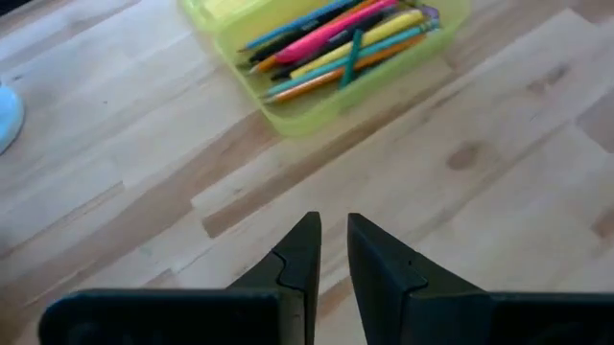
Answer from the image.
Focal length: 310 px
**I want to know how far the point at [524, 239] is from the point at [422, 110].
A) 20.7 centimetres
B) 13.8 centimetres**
B

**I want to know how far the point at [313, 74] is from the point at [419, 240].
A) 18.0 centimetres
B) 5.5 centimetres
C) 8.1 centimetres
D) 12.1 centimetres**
A

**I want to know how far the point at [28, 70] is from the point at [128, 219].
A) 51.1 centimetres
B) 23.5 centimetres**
B

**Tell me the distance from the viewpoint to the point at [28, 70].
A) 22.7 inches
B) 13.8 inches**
B

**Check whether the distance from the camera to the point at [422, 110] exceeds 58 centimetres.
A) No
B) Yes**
A

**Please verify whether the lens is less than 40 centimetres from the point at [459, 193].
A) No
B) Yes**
B

